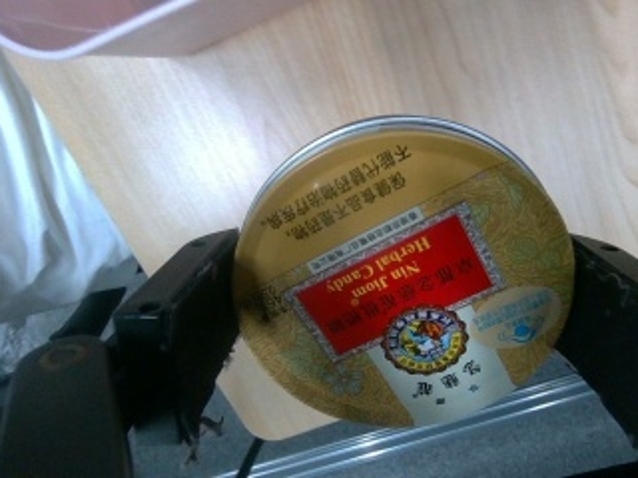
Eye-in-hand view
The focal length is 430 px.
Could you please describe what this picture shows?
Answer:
A black gripper holds a round gold tin of Nin Jiom Herbal Candy, seen upside down, above a light wooden surface with part of a pink container at the top left.
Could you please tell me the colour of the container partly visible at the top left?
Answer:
The container is pink.
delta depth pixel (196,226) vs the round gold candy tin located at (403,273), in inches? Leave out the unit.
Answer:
8.9
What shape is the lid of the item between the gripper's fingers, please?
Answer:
The lid is round.
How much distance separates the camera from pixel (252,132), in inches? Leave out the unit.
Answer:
11.1
